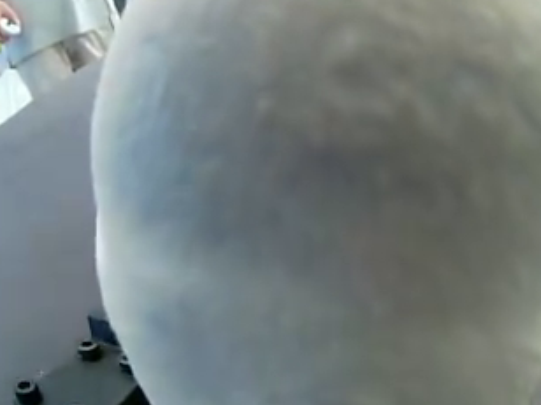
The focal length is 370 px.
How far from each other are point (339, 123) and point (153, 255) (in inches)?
1.15

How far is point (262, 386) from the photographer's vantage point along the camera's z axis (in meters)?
0.043

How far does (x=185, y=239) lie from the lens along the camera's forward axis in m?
0.044

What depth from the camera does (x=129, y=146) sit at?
46 millimetres

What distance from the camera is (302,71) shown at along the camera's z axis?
3.6cm

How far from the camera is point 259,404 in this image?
44 millimetres

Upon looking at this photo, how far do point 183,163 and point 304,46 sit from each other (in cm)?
1.9

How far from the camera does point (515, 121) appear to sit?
0.033 m

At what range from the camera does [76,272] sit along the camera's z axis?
166 millimetres

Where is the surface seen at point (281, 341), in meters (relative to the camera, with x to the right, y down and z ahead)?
(0.001, 0.016, 0.041)

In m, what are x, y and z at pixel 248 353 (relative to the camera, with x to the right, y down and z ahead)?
(-0.003, 0.018, 0.043)

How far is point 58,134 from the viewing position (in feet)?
1.006

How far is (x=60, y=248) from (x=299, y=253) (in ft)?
0.616

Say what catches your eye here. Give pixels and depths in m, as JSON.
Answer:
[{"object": "shoe", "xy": [355, 174], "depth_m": 0.037}]

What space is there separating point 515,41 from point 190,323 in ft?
0.170
